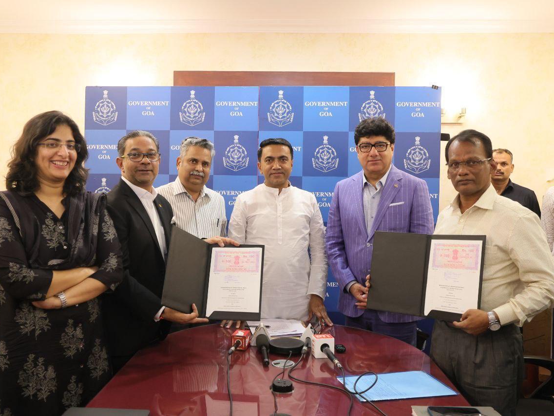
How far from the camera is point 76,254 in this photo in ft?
5.45

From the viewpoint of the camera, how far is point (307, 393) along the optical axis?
1.37 meters

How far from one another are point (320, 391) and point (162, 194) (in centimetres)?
180

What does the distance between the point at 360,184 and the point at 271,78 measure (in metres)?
2.59

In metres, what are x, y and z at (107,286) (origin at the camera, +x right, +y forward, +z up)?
(-0.73, 1.74, -0.34)

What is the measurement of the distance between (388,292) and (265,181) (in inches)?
50.2

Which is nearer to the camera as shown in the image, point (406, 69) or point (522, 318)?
point (522, 318)

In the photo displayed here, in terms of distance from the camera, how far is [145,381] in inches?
57.0

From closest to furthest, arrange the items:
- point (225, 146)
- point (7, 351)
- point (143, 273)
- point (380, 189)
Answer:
1. point (7, 351)
2. point (143, 273)
3. point (380, 189)
4. point (225, 146)

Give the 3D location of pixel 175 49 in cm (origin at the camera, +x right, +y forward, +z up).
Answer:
(-119, 476, 184)

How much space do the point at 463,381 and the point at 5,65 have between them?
221 inches

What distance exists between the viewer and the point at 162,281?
6.96ft

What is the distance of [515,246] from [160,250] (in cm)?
161

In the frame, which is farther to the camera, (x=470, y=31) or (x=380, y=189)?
(x=470, y=31)

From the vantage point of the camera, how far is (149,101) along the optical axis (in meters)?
4.15

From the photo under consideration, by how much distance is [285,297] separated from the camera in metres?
2.66

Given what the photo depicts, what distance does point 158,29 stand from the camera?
4.72 metres

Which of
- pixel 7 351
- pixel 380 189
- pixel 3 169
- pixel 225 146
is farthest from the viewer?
pixel 3 169

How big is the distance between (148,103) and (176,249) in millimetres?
2876

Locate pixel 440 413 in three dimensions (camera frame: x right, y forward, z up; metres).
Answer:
(0.46, 1.16, -0.57)

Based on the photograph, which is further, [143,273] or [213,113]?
[213,113]

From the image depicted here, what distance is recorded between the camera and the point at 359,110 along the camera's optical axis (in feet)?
13.4

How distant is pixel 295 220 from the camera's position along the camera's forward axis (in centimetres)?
272
